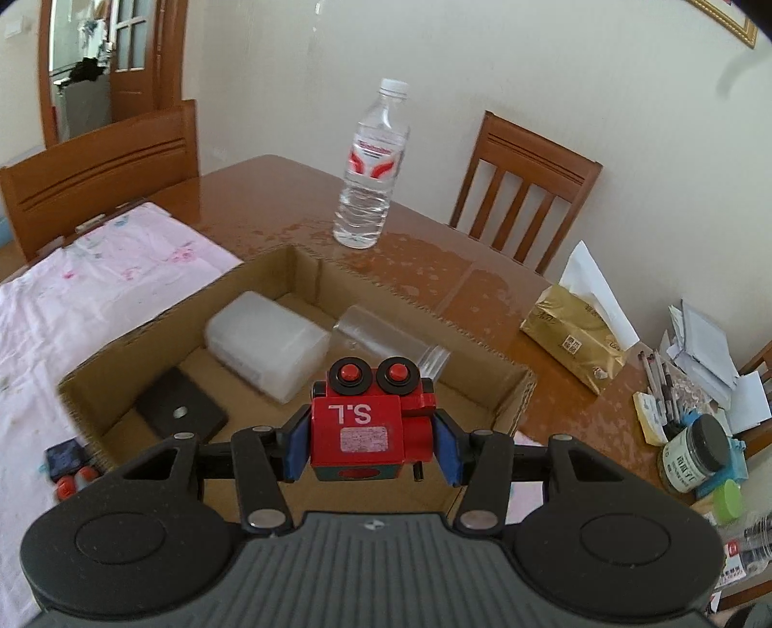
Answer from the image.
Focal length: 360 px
(1) Planning a pinch grasp on the red toy train block: how wide is it?
A. 1.5 cm B. 2.6 cm C. 4.4 cm
Solution: C.
(2) Tell me how far into the scene the red toy train block sits, measured from the camera.
A. 19.6 cm B. 12.6 cm
Solution: B.
